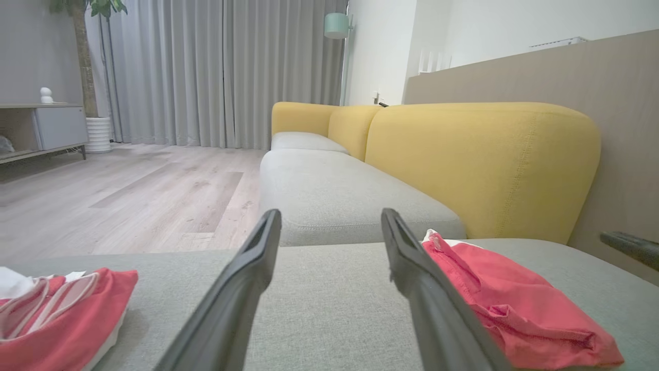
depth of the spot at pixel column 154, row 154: 272cm
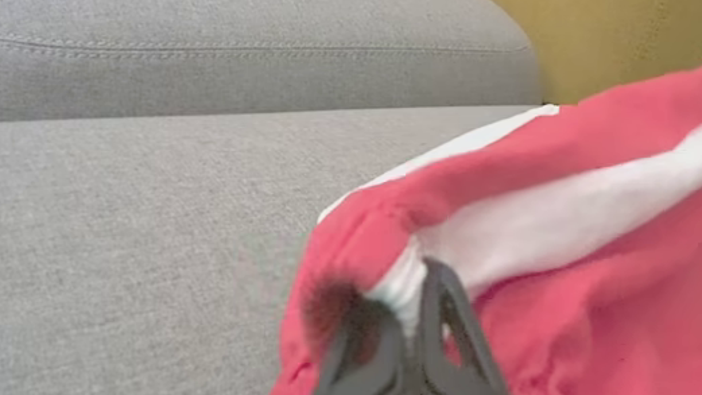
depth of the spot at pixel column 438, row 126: 38cm
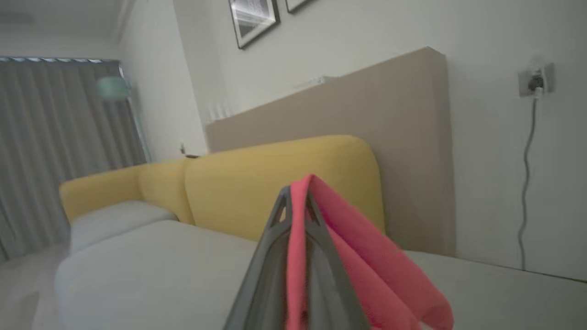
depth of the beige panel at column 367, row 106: 80cm
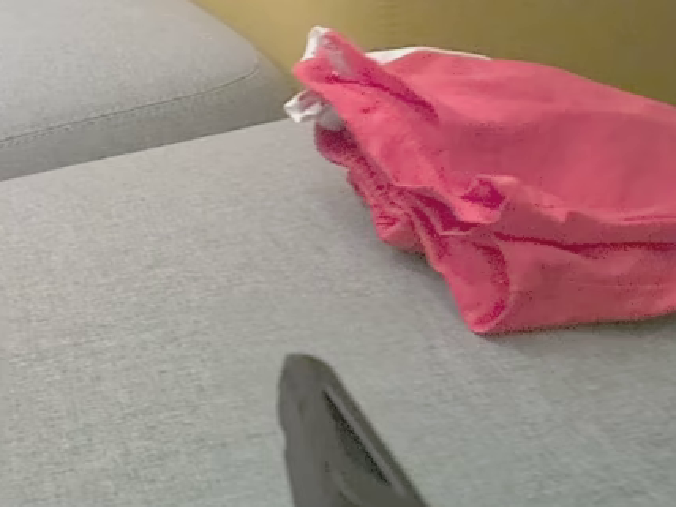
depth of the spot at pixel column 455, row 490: 22cm
